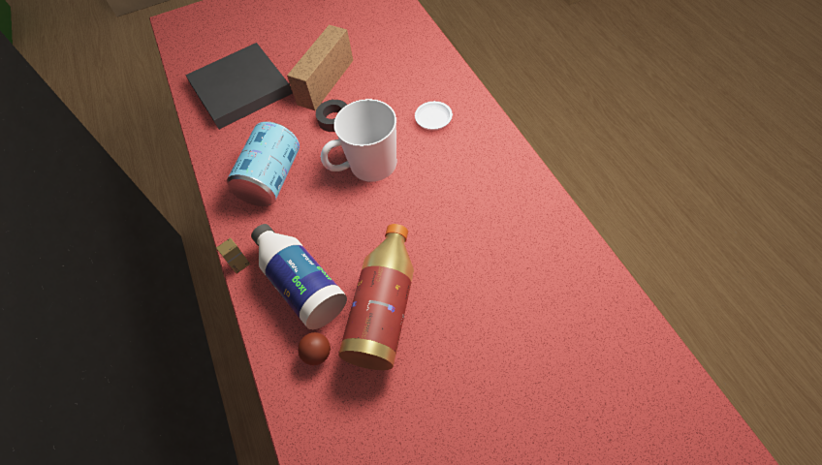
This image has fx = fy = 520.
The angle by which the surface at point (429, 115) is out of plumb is 89 deg.
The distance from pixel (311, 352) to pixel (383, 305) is 10 centimeters.
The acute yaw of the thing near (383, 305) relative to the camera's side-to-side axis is 79 deg.
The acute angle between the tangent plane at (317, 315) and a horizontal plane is 90 deg.
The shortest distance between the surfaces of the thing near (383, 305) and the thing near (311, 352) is 2 centimeters.
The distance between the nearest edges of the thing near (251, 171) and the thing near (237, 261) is 8 centimeters.
